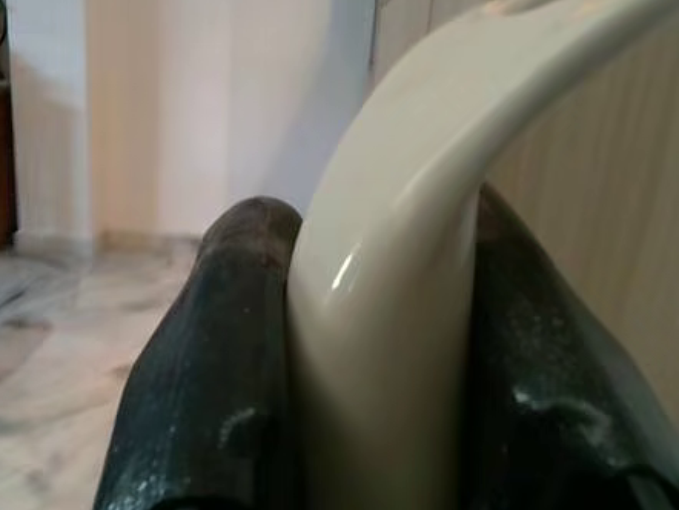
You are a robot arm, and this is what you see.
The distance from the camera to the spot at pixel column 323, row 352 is 62 mm.
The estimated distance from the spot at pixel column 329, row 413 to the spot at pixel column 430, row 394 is 10 mm.
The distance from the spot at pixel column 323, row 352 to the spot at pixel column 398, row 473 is 15 mm.
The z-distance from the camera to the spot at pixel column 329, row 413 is 63 mm.
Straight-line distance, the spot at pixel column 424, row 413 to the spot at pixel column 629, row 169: 619 mm.
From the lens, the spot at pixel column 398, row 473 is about 65 mm away.
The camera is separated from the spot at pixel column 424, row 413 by 64 mm.
